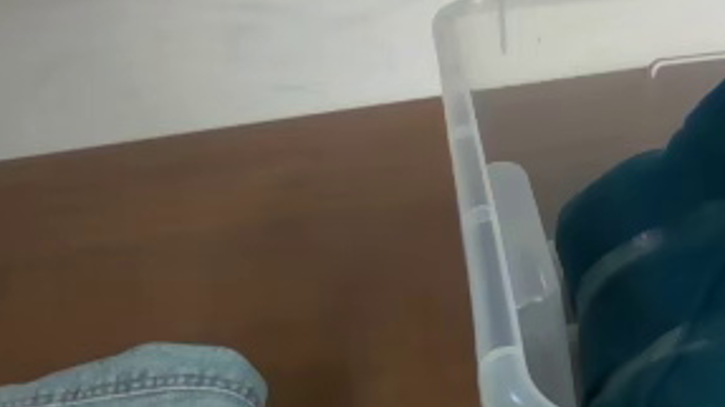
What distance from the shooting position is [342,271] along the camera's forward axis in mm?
441

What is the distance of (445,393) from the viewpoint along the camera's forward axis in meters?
0.35

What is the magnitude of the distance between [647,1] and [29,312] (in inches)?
13.82

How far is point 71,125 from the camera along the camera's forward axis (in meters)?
0.62

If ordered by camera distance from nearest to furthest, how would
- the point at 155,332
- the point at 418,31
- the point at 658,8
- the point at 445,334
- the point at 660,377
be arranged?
1. the point at 660,377
2. the point at 658,8
3. the point at 445,334
4. the point at 155,332
5. the point at 418,31

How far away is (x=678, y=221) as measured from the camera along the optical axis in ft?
0.97

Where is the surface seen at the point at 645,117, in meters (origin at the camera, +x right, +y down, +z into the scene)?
(0.130, -0.039, 0.370)

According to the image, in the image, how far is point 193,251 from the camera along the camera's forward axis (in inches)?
18.95

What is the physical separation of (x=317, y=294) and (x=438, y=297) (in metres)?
0.06

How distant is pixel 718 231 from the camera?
27.8 centimetres

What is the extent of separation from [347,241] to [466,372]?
0.429 feet

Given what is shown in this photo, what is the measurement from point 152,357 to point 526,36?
199mm

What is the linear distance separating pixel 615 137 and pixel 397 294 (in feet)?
0.43

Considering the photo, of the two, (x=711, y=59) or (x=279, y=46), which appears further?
(x=279, y=46)

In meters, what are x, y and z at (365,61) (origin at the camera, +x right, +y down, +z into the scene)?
(0.003, -0.104, 0.607)

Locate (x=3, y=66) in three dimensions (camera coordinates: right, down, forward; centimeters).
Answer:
(-25.6, -9.8, 60.1)

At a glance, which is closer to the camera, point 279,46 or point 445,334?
point 445,334

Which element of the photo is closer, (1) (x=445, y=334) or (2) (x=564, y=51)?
(2) (x=564, y=51)

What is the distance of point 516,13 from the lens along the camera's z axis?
0.34 metres

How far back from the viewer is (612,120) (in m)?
0.37

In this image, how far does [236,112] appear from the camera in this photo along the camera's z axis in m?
0.62

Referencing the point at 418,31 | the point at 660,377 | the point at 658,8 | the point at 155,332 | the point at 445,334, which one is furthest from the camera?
the point at 418,31

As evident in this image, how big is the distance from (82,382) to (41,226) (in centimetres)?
25.8
